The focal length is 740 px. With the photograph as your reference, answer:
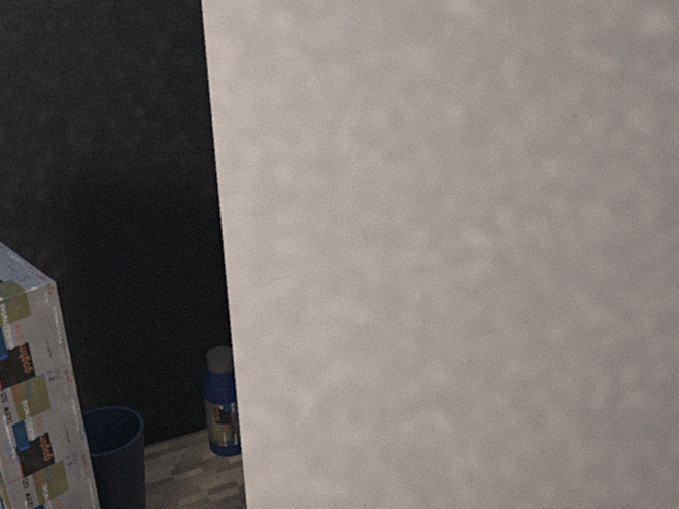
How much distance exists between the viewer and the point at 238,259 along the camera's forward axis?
0.939 feet

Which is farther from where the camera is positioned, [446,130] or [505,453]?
[505,453]

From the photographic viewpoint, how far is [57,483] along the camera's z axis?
0.54 m

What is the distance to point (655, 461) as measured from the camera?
368 mm

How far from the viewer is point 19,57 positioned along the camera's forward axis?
85.9 cm

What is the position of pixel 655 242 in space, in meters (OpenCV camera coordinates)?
(0.134, -0.005, 0.315)

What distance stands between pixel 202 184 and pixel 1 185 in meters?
0.26

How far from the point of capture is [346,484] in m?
0.34

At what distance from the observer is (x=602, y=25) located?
27.2 centimetres

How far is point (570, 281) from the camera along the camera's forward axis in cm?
31.6

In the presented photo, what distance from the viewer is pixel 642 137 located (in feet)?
0.96

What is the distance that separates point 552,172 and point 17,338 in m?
0.36

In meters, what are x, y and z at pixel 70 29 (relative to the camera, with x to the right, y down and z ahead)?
(-0.319, -0.267, 0.873)

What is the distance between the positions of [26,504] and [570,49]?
0.47m

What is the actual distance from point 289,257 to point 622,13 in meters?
0.15
